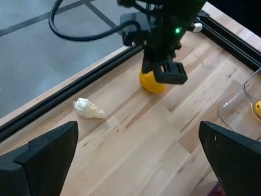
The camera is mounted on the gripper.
1. what length is the white garlic at column 89, row 109
About 61 mm.
2. Which object lies further away from the lens, the black rail at column 87, row 79 or the white garlic at column 89, row 109?
It would be the black rail.
3. Teleop here, how wide is the white garlic at column 89, row 109 so I can set the jaws?
My estimate is 36 mm.
